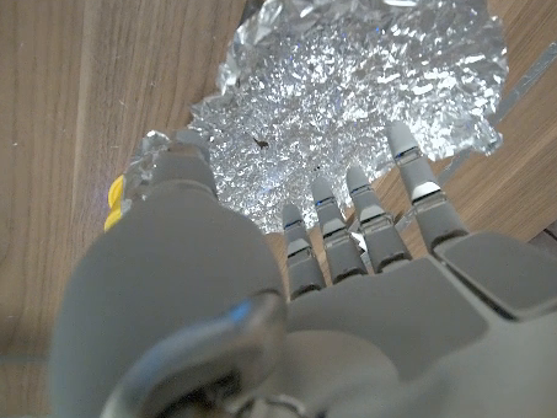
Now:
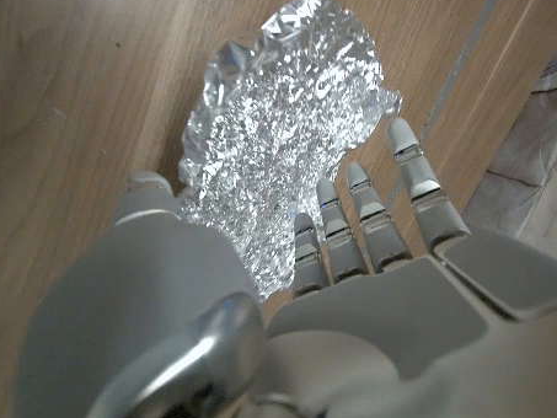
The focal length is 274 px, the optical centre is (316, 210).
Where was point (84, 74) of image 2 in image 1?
out of view
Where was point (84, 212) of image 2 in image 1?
[33, 36]
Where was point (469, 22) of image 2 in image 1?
out of view
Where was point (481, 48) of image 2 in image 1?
out of view
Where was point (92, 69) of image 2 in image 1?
out of view
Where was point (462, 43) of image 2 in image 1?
out of view
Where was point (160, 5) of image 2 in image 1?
out of view
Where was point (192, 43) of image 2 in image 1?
out of view
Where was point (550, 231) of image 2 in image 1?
out of view
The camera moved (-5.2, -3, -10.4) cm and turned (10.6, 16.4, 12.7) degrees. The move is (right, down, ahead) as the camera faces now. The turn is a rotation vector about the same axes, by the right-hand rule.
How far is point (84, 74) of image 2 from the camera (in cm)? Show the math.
Same point in image 1: out of view, so can't triangulate
Depth ≈ 19.7 cm
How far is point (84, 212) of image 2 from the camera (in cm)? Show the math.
Same point in image 1: (33, 36)
Lens distortion: small, but non-square pixels can throw off triangulation
Depth ≈ 23.8 cm
